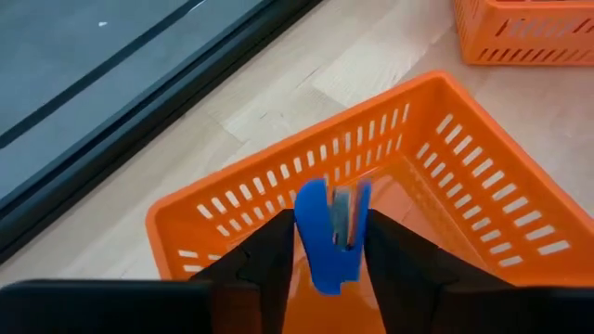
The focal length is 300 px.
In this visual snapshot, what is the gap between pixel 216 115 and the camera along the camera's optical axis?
21.3 cm

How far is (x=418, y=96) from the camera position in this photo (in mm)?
148

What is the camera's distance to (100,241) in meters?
0.179

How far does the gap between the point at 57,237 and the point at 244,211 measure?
125mm

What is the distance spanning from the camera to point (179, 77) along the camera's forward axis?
208mm

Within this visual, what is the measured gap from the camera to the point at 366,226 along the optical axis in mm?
99

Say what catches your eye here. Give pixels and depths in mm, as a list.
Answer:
- small blue stapler (331, 236): 98 mm

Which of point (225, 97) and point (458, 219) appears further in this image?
point (225, 97)

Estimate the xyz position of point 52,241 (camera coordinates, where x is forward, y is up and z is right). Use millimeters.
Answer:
(181, -44, -151)

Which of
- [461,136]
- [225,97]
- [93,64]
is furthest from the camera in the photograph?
[93,64]

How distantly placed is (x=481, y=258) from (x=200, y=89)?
0.207 m

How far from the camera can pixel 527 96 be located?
20.3cm

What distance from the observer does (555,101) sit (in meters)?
0.200

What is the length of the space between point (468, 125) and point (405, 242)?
0.296ft

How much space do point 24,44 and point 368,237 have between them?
5.723ft

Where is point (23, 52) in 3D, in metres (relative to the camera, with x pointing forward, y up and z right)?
(1.234, 0.487, -1.144)

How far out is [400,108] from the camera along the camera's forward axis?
0.150 meters

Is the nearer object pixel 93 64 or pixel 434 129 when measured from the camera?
pixel 434 129
